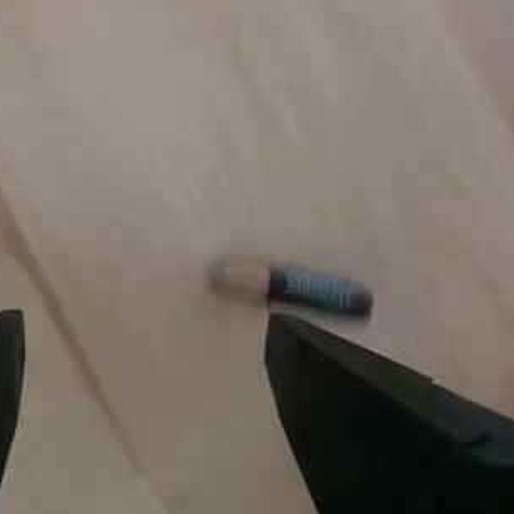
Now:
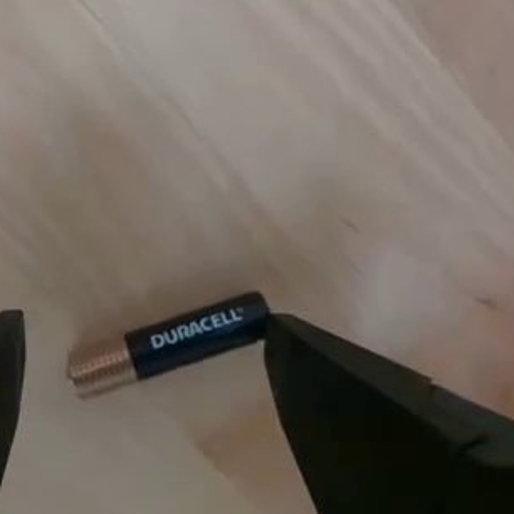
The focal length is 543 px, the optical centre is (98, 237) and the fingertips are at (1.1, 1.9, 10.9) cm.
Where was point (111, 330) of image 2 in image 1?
[256, 253]
